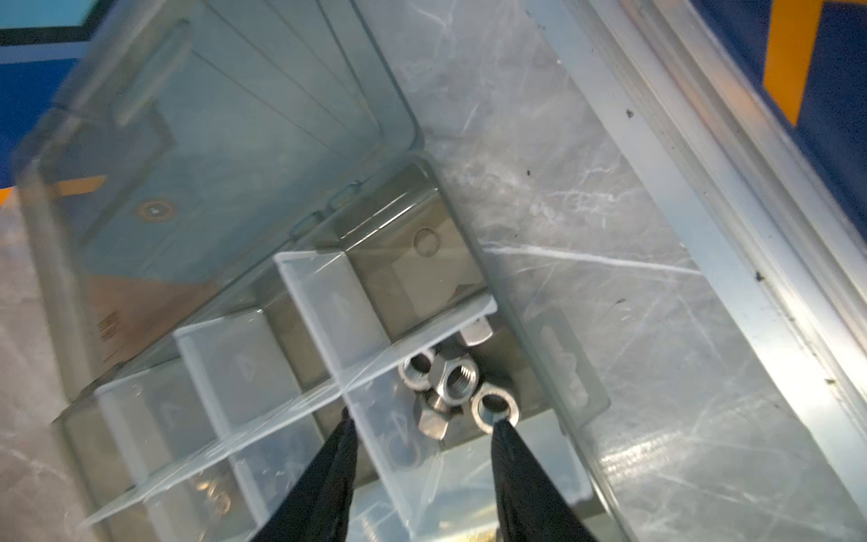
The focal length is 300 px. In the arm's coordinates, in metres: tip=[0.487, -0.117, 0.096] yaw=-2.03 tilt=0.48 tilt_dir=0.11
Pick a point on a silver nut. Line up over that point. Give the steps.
Silver nut: pixel (453, 377)
Spot straight below the gripper: (460, 362)
Offset right in the picture: about -0.004 m
Offset up in the picture: about -0.008 m
Picture right, in the arm's axes = (cos(yaw), sin(yaw)) = (cos(-2.03), sin(-2.03)) = (-0.443, -0.896)
Picture up, in the arm's axes = (-sin(yaw), cos(yaw)) = (0.896, -0.443)
Move = offset right * picture right + offset up * picture up = -0.004 * (-0.443, -0.896) + (-0.008) * (0.896, -0.443) = (-0.005, 0.007) m
Target = tip + move = (0.487, -0.117) + (-0.005, 0.007) = (0.482, -0.110) m
Length of the move = sqrt((-0.005)^2 + 0.007^2) = 0.009 m
Lined up before moving (within 0.02 m)? 0.009 < 0.02, so yes
